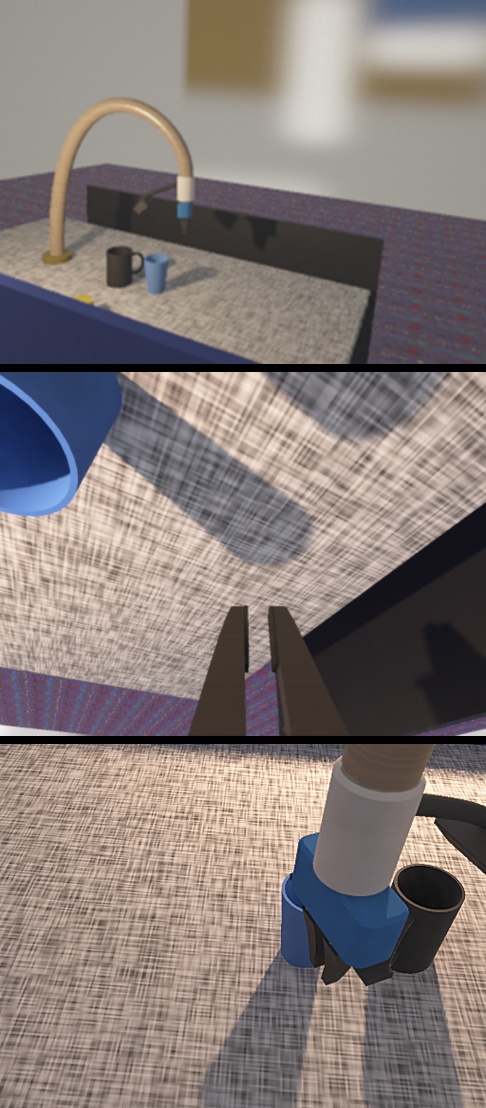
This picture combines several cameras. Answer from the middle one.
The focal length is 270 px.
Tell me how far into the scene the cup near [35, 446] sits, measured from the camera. 161 millimetres
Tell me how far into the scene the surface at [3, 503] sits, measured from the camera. 134 millimetres
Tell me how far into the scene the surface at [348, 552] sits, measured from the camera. 288 millimetres
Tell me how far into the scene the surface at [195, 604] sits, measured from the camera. 353 millimetres
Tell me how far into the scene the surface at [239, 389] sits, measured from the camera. 182 millimetres
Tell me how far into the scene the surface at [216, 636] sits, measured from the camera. 411 millimetres
